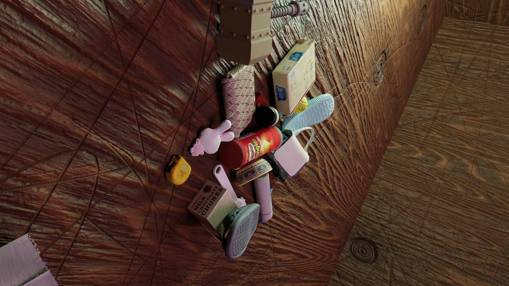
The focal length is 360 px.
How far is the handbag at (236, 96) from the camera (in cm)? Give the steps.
Edges: (235, 65), (239, 136)
Real span across the line of sight ≈ 18.6 cm
Apparent span = √((239 - 235)² + (136 - 65)²) = 71 px
Depth = focal length · real span / apparent span = 360 · 18.6 / 71 = 94.3 cm
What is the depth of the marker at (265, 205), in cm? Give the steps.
Edges: (263, 184), (265, 221)
Real span across the line of sight ≈ 13.7 cm
Apparent span = √((265 - 263)² + (221 - 184)²) = 37 px
Depth = focal length · real span / apparent span = 360 · 13.7 / 37 = 133.3 cm
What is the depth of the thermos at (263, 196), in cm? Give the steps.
Edges: (261, 175), (267, 220)
Real span across the line of sight ≈ 15.8 cm
Apparent span = √((267 - 261)² + (220 - 175)²) = 45 px
Depth = focal length · real span / apparent span = 360 · 15.8 / 45 = 126.4 cm
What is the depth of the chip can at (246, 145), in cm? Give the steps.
Edges: (219, 159), (282, 135)
Real span across the line of sight ≈ 19.5 cm
Apparent span = √((282 - 219)² + (159 - 135)²) = 67 px
Depth = focal length · real span / apparent span = 360 · 19.5 / 67 = 104.8 cm
